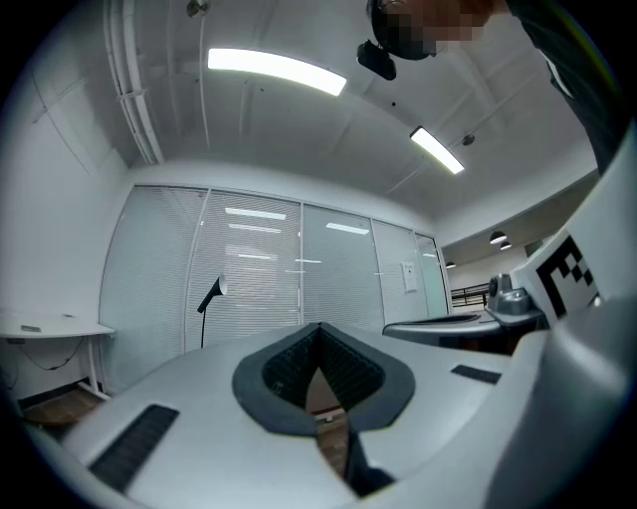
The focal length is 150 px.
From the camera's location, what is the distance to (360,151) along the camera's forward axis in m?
2.281

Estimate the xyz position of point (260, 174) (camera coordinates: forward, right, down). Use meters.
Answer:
(1.671, -0.716, -0.972)

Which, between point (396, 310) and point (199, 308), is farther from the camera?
point (396, 310)

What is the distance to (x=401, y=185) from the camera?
2840 millimetres

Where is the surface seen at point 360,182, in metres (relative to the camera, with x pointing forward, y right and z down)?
(2.377, 0.725, -1.204)

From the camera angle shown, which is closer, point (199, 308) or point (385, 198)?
point (199, 308)

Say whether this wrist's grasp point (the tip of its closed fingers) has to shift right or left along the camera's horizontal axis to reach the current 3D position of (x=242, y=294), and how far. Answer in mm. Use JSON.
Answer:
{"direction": "left", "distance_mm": 682}

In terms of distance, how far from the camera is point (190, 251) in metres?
1.137

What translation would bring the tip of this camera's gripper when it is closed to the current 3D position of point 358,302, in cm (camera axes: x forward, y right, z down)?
(152.8, 45.5, 51.9)

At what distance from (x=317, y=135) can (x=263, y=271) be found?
2.188 metres

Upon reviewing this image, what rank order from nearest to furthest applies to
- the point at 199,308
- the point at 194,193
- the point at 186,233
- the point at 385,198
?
the point at 199,308 → the point at 186,233 → the point at 194,193 → the point at 385,198

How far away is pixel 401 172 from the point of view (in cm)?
262.6

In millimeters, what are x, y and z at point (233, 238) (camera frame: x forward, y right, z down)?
(1352, -827, -144)

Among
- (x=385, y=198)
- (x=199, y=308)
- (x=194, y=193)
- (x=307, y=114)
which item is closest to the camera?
(x=199, y=308)

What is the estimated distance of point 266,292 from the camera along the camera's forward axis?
4.316 feet

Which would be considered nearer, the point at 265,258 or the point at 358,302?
the point at 265,258

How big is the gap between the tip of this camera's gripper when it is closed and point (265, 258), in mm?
1401

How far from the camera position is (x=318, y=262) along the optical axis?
5.281ft

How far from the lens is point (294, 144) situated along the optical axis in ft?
6.802

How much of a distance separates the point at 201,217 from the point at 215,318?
980mm

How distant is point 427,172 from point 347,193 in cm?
202.2

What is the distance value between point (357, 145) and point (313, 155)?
0.796m

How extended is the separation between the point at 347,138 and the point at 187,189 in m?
2.379

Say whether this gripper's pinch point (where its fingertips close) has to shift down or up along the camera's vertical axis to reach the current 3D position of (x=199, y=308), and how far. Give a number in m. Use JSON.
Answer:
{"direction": "down", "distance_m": 0.336}

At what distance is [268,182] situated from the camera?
5.508 feet

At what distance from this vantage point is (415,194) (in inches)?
120.89

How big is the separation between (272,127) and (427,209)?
3.791m
